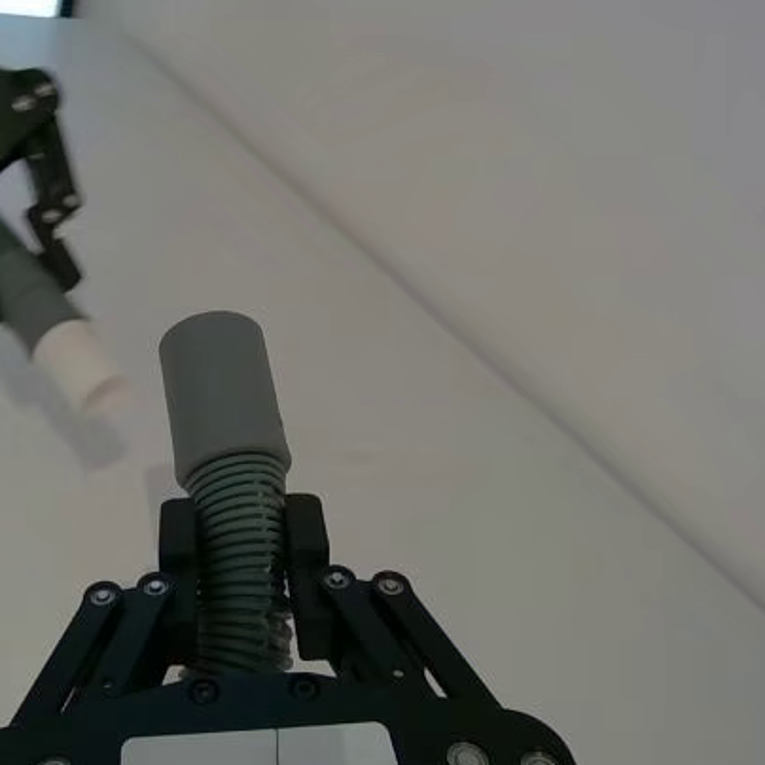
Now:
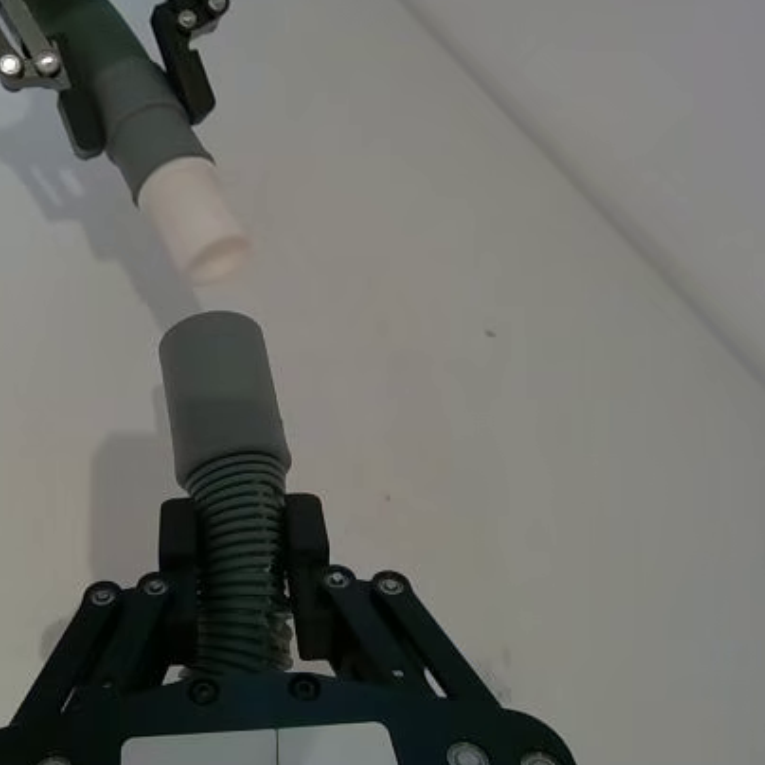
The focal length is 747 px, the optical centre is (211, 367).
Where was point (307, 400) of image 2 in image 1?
[130, 555]
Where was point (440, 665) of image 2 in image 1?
on the gripper
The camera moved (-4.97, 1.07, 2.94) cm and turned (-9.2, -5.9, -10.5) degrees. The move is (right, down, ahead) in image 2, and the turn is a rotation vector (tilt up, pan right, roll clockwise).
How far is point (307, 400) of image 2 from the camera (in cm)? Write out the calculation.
Same point in image 1: (130, 555)
Lens distortion: small
Corrected for the turn = (130, 555) rotated by (9.2, 5.9, 10.5) degrees = (187, 421)
Parallax in x = 187 - 307 = -120 px
Pixels from centre = 187 - 211 = -24 px
Depth = (focal length × move right - pixels from centre × move ahead) / parallax = (747 × (-4.97) - (-24) × 2.94) / (-120) = (-3712.59 - (-70.56)) / (-120) = -3642.03 / (-120) = 30.4 cm
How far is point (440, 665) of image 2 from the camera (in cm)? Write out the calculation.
Same point in image 1: it moves with the camera, so can't triangulate
Estimated depth ≈ 12.4 cm
